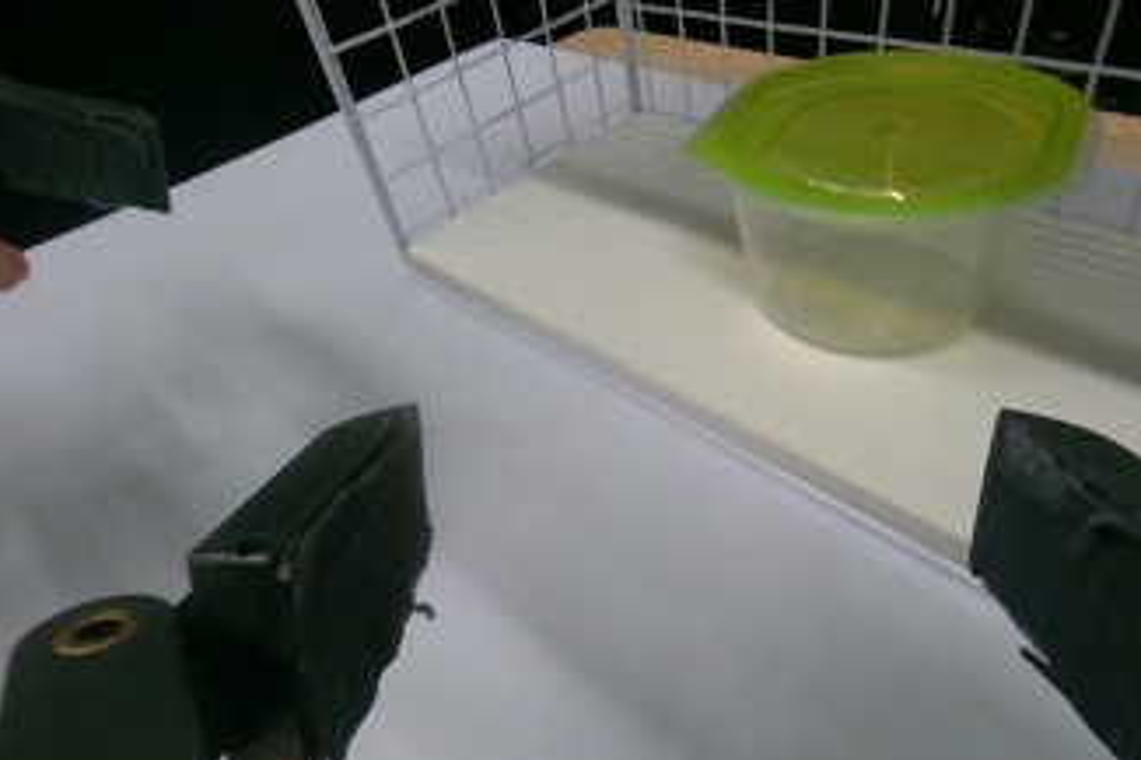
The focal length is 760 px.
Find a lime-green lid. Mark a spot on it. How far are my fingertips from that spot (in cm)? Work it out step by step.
Where the fingertips would meet: at (685, 464), depth: about 11.2 cm
Lime-green lid: at (869, 131), depth: about 23.4 cm
Forward = object depth - fingertip depth = 23.4 - 11.2 = 12.2 cm
Right of the fingertips: about 6.7 cm
Down from the fingertips: about -9.5 cm
Total distance = sqrt(forward^2 + right^2 + down^2) = sqrt(12.2^2 + 6.7^2 + (-9.5)^2) = 16.9 cm
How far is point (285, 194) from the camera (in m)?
0.421
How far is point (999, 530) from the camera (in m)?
0.086
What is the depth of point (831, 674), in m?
0.185
